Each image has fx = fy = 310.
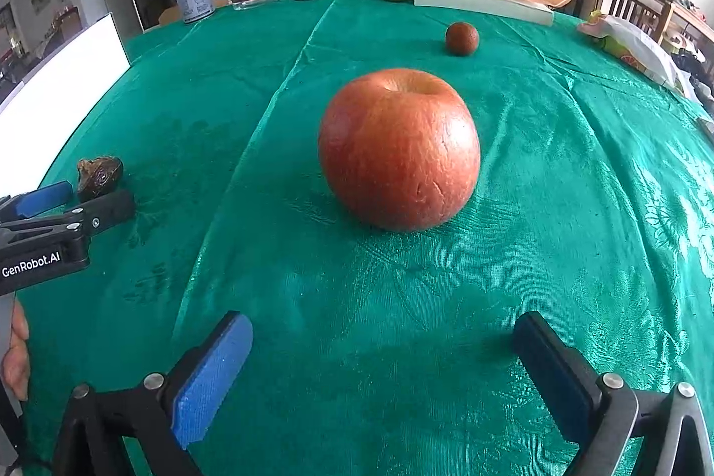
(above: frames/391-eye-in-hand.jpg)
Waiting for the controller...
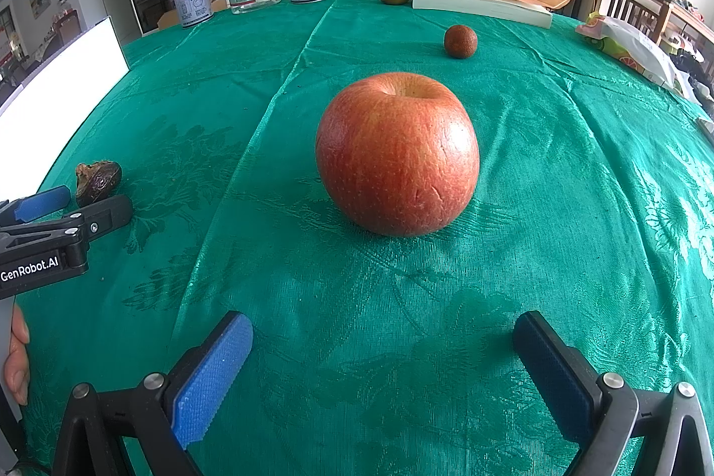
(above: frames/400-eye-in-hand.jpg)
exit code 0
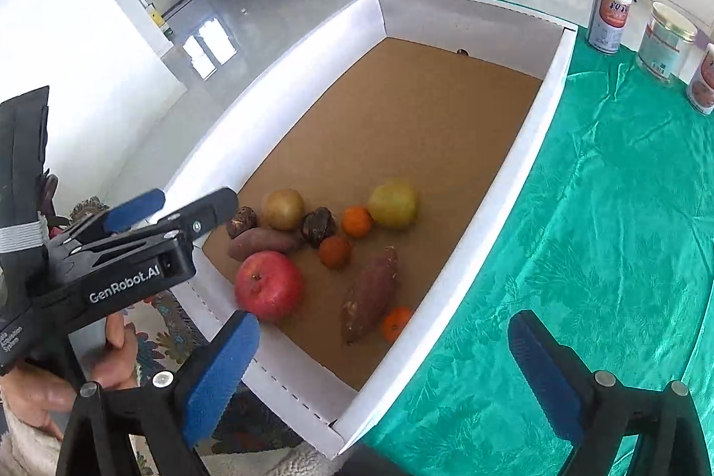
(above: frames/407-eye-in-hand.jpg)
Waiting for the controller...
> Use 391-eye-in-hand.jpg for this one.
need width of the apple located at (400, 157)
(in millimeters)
59 mm.
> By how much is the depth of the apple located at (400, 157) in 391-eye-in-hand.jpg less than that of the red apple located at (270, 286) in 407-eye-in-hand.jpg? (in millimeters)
151 mm.
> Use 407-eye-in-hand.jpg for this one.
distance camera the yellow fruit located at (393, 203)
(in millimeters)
276 mm.
